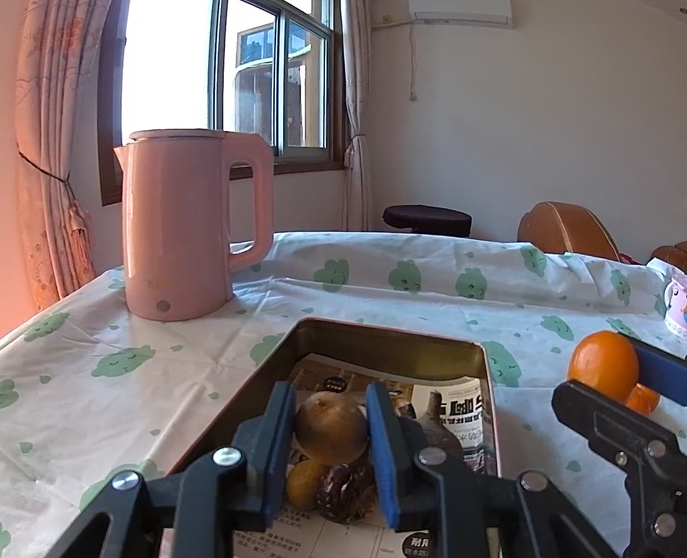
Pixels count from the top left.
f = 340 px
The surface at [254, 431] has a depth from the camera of 9 centimetres.
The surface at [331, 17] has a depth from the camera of 195 centimetres.
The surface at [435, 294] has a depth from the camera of 43 centimetres.
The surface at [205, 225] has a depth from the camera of 35 centimetres.
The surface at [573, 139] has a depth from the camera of 193 centimetres.
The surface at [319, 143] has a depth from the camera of 225 centimetres.
